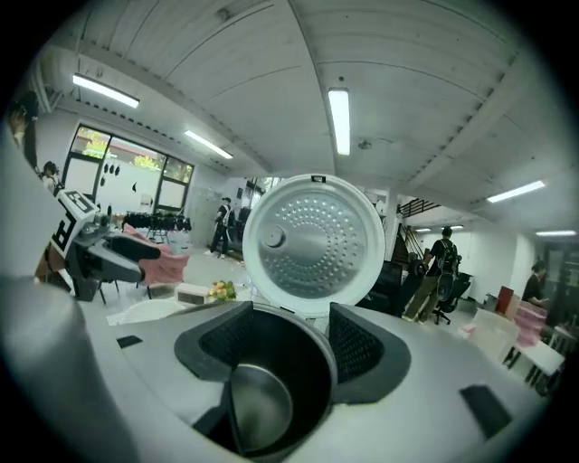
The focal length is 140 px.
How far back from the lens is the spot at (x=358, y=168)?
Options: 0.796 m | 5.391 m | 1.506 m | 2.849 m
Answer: 2.849 m
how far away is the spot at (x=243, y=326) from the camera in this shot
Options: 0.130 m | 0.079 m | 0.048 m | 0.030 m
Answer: 0.079 m
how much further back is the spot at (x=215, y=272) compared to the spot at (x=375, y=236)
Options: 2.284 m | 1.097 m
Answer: 2.284 m
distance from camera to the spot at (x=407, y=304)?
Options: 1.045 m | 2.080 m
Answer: 1.045 m
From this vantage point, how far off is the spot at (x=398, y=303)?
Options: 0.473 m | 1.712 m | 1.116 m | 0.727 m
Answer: 1.116 m
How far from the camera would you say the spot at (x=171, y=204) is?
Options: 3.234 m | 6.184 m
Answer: 3.234 m
